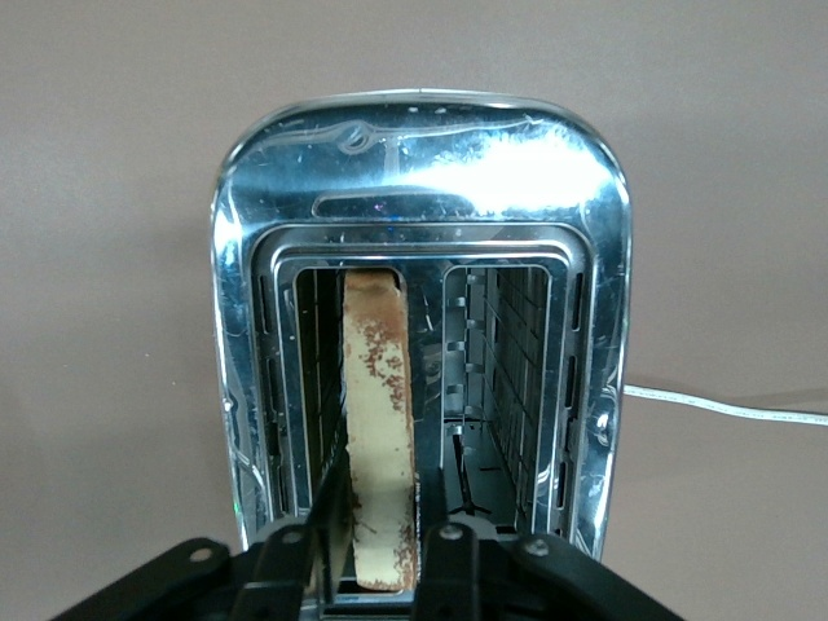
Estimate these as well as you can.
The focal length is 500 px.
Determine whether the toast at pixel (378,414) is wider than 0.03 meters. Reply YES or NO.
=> NO
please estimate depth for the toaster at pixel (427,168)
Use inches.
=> Looks like 6.4 inches.
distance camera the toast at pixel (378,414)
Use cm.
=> It's roughly 14.1 centimeters from the lens.
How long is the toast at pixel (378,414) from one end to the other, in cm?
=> Roughly 10.3 centimeters.
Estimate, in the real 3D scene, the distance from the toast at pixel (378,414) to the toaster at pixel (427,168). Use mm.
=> Just about 80 millimeters.
